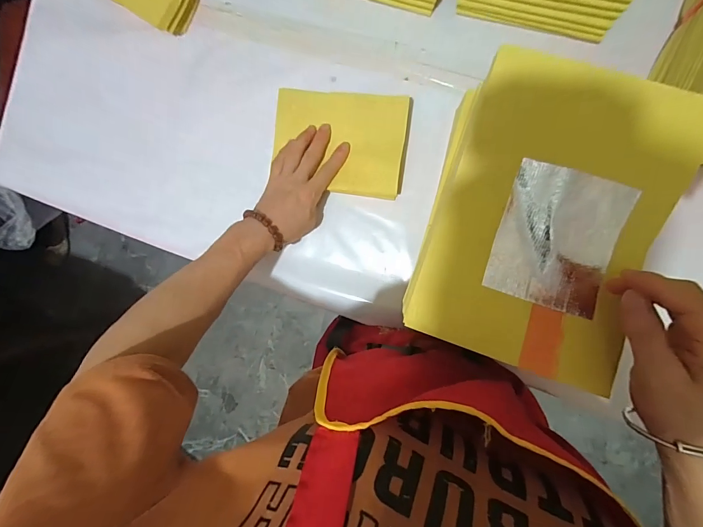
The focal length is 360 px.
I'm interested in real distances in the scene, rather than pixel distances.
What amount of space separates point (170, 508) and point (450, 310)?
215mm

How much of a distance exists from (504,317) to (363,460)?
159mm

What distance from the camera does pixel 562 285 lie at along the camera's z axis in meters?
0.28

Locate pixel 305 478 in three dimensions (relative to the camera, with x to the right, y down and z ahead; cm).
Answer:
(-2.2, 10.4, 17.4)

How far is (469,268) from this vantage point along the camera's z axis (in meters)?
0.28

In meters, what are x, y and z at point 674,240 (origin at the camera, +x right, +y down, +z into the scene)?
(0.375, -0.027, 0.418)

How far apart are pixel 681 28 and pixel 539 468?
0.46 metres

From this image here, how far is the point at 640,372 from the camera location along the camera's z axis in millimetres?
234

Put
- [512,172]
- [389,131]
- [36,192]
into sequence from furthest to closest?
[36,192] > [389,131] > [512,172]

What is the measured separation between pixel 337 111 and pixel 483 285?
10.95 inches

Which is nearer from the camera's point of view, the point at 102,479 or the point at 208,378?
the point at 102,479

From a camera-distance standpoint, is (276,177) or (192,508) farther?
(276,177)

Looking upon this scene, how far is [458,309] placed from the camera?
0.28 metres

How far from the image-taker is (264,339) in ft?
4.77

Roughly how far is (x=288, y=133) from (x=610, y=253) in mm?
356

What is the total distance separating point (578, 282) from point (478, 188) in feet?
0.35

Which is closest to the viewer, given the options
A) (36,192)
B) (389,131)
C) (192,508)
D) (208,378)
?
(192,508)

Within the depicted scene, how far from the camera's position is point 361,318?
1.514 feet

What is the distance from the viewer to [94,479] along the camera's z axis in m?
0.19

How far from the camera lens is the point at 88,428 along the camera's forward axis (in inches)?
8.79

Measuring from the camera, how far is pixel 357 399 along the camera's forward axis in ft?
0.76

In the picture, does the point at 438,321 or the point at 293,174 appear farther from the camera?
the point at 293,174

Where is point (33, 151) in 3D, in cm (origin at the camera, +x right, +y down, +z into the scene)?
(-45.4, -15.9, 51.3)
